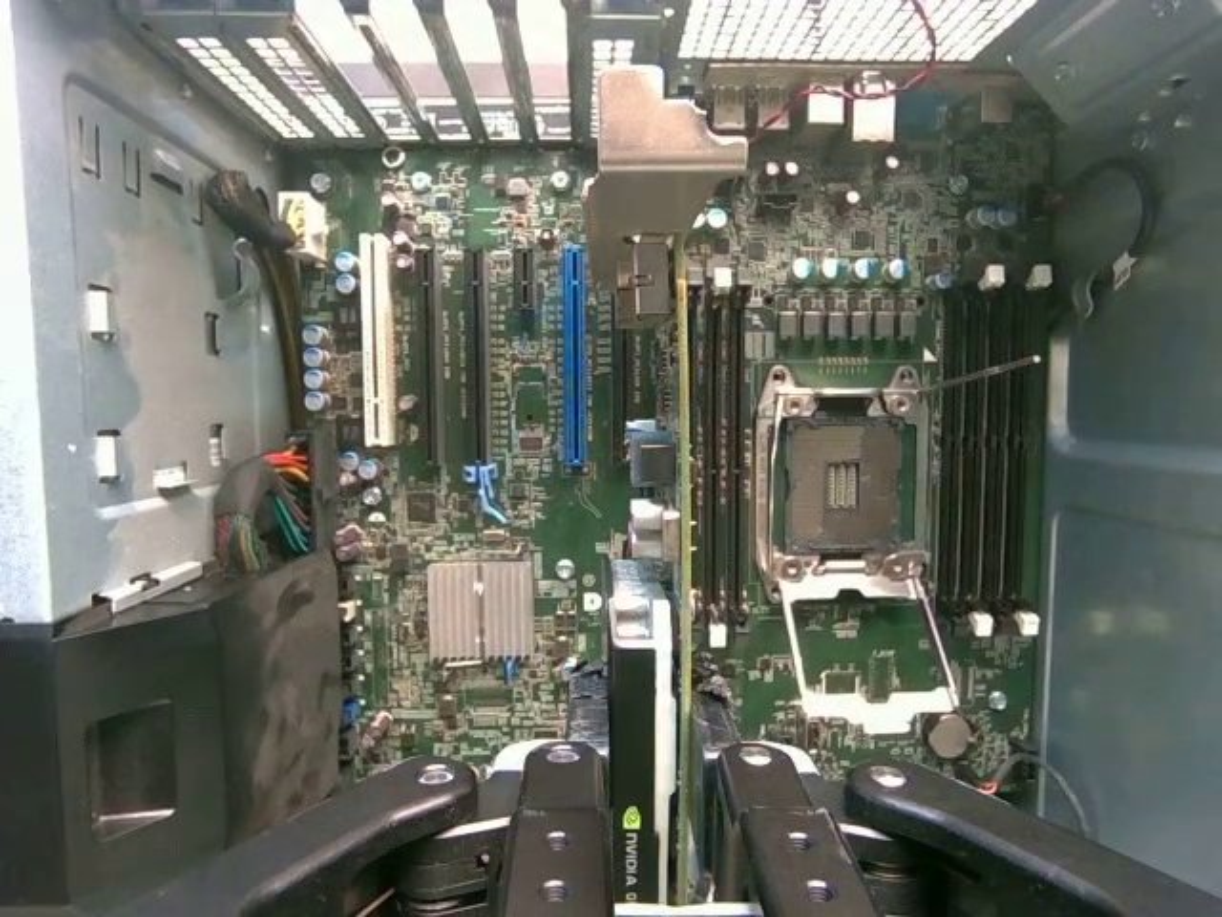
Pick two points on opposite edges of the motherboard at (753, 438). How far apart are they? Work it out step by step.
True size ≈ 30.2 cm
Endpoints: (340, 444), (1041, 435)
Size in the image = √((1041 - 340)² + (444 - 435)²) = 701 px
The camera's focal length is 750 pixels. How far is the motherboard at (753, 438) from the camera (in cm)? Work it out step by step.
Distance = focal length × true size / size in the image = 750 × 30.2 / 701 = 32.3 cm
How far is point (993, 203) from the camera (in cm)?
31.8
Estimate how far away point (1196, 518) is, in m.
0.249
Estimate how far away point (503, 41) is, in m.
0.223
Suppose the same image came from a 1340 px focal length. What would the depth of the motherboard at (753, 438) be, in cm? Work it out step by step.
Distance = focal length × true size / size in the image = 1340 × 30.2 / 701 = 57.7 cm
